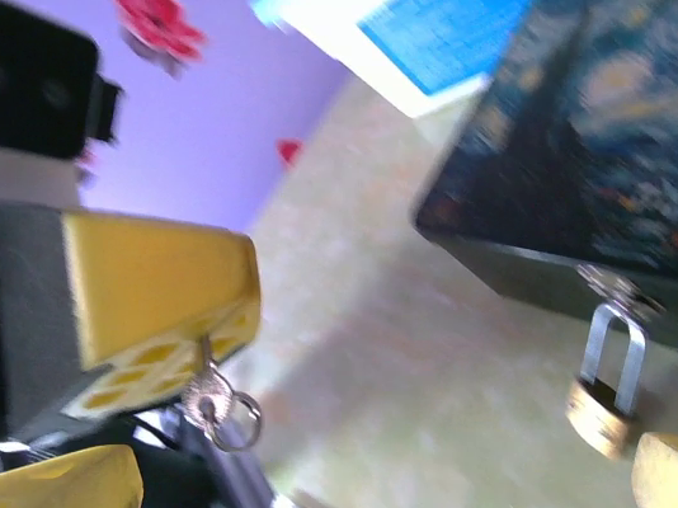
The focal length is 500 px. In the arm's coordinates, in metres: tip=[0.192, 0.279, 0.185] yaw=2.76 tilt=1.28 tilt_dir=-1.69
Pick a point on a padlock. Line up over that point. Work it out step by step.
Padlock: at (604, 405)
Going straight down, the gripper lands: below the picture
Offset right in the picture ≈ 0.003 m
Offset up in the picture ≈ 0.066 m
Picture right, in the arm's axes = (cos(yaw), sin(yaw)) = (cos(2.76), sin(2.76)) = (-0.928, 0.372)
Picture up, in the arm's axes = (-sin(yaw), cos(yaw)) = (-0.372, -0.928)
Move = offset right × picture right + offset up × picture up = 0.003 × (-0.928, 0.372) + 0.066 × (-0.372, -0.928) = (-0.027, -0.060) m
New position = tip + move = (0.192, 0.279) + (-0.027, -0.060) = (0.165, 0.219) m
Distance to move = √((-0.027)² + (-0.060)²) = 0.066 m
Lined up before moving (within 0.02 m)? 0.066 ≥ 0.02, so no
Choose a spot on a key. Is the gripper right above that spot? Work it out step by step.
Key: at (207, 396)
Going straight down, the gripper lands: below the picture
Offset right in the picture ≈ -0.044 m
Offset up in the picture ≈ 0.024 m
Picture right, in the arm's axes = (cos(yaw), sin(yaw)) = (cos(2.76), sin(2.76)) = (-0.928, 0.372)
Picture up, in the arm's axes = (-sin(yaw), cos(yaw)) = (-0.372, -0.928)
Move = offset right × picture right + offset up × picture up = -0.044 × (-0.928, 0.372) + 0.024 × (-0.372, -0.928) = (0.032, -0.039) m
New position = tip + move = (0.192, 0.279) + (0.032, -0.039) = (0.224, 0.240) m
Distance to move = √(0.032² + (-0.039)²) = 0.050 m
Lined up (within 0.02 m)? 0.050 ≥ 0.02, so no
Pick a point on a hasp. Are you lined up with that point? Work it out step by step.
Hasp: at (616, 295)
Going straight down, the gripper lands: below the picture
Offset right in the picture ≈ 0.032 m
Offset up in the picture ≈ 0.086 m
Picture right, in the arm's axes = (cos(yaw), sin(yaw)) = (cos(2.76), sin(2.76)) = (-0.928, 0.372)
Picture up, in the arm's axes = (-sin(yaw), cos(yaw)) = (-0.372, -0.928)
Move = offset right × picture right + offset up × picture up = 0.032 × (-0.928, 0.372) + 0.086 × (-0.372, -0.928) = (-0.062, -0.068) m
New position = tip + move = (0.192, 0.279) + (-0.062, -0.068) = (0.130, 0.211) m
Distance to move = √((-0.062)² + (-0.068)²) = 0.092 m
Lined up (within 0.02 m)? 0.092 ≥ 0.02, so no
